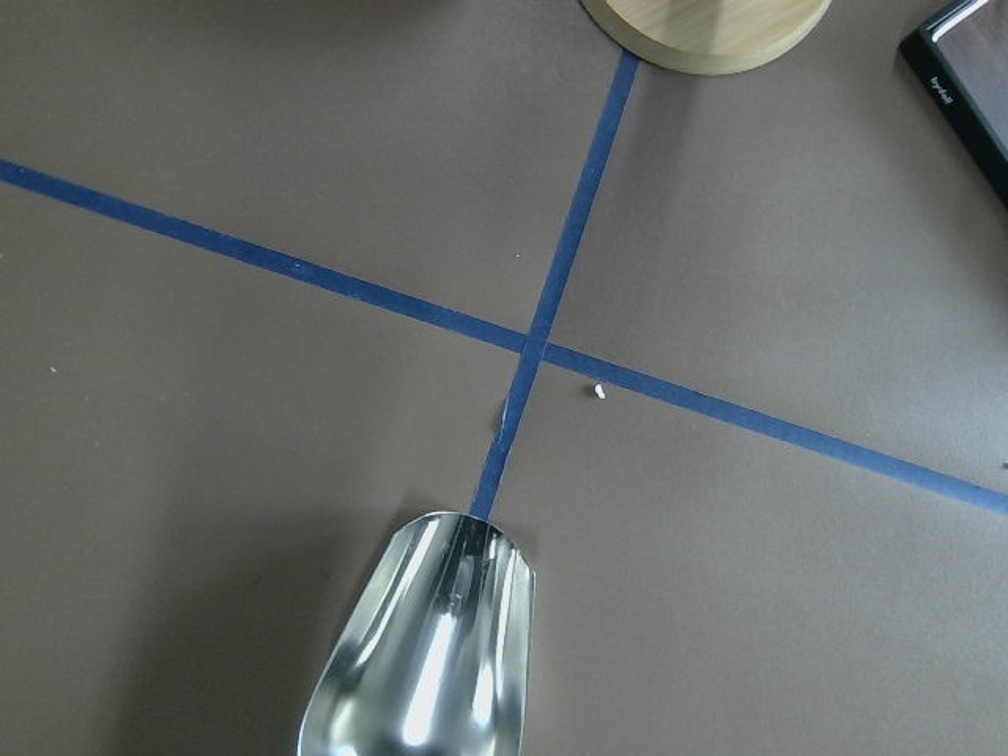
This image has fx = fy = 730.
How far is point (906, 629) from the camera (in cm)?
37.5
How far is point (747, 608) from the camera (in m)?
0.368
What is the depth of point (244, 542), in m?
0.350
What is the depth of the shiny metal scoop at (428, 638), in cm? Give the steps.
Real size ≈ 8.7 cm
Endpoints: (343, 632), (528, 645)
Apparent size = √((528 − 343)² + (645 − 632)²) = 185 px
Distance from the camera = focal length × real size ÷ apparent size = 730 × 8.7 ÷ 185 = 34.3 cm
